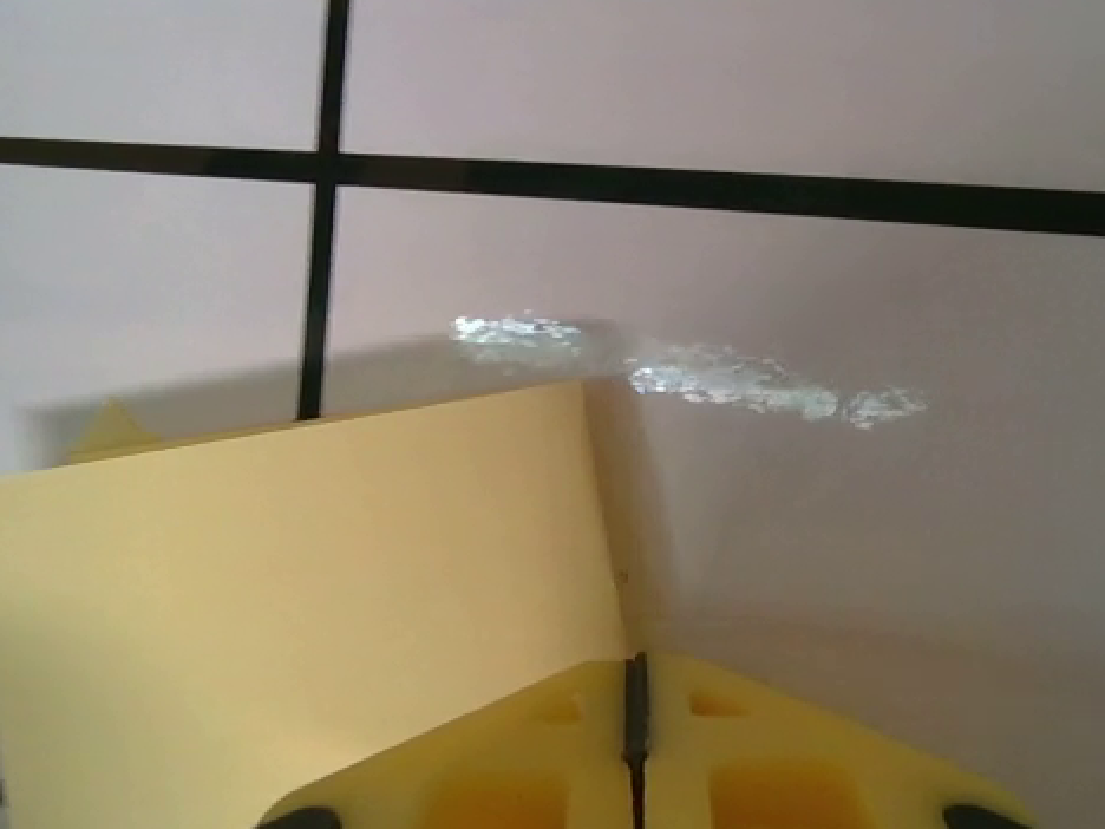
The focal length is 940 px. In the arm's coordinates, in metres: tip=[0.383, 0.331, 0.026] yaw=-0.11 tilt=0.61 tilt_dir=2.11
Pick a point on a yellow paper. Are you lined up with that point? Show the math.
Yellow paper: pixel (227, 617)
Spot straight below the gripper: (672, 681)
Gap right in the image ~ -0.059 m
Gap up in the image ~ 0.004 m
Image right, in the arm's axes = (cos(yaw), sin(yaw)) = (cos(-0.11), sin(-0.11)) = (0.994, -0.110)
Image up, in the arm's axes = (-sin(yaw), cos(yaw)) = (0.110, 0.994)
Move = gap right * image right + gap up * image up = -0.059 * (0.994, -0.110) + 0.004 * (0.110, 0.994) = (-0.058, 0.010) m
Target = tip + move = (0.383, 0.331) + (-0.058, 0.010) = (0.325, 0.341) m
Length of the move = sqrt((-0.058)**2 + 0.010**2) = 0.059 m
Lined up (within 0.02 m)? 0.059 >= 0.02, so no
